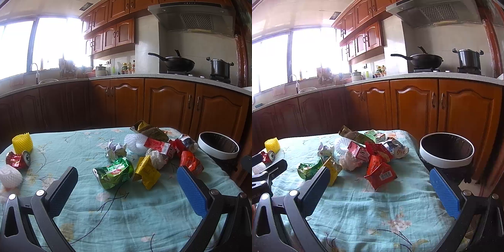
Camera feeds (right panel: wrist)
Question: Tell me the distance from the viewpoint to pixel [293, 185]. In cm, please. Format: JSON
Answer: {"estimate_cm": 23.9}

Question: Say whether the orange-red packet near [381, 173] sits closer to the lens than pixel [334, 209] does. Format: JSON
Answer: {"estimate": false}

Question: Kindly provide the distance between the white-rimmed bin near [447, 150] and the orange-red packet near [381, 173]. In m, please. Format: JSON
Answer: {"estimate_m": 0.318}

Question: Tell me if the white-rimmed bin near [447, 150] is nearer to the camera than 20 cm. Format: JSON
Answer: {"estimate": false}

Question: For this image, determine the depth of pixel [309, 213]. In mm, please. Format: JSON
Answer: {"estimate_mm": 59}

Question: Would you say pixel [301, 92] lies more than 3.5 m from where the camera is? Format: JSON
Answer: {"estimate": false}

